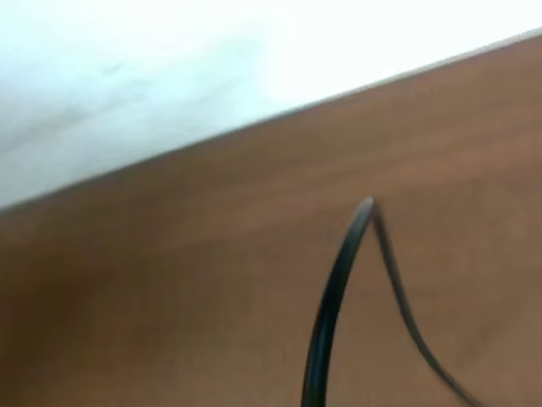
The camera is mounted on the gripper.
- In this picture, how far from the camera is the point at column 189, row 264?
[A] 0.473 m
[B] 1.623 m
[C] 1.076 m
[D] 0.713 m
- D
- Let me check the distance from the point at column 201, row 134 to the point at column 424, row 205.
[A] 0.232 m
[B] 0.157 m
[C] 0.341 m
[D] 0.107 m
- C
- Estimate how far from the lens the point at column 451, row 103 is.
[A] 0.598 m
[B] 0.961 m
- A
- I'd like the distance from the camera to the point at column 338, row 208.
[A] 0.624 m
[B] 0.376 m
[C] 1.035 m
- A
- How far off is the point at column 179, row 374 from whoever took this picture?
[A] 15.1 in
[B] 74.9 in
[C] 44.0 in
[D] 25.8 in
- D
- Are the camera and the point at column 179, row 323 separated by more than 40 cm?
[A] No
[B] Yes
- B
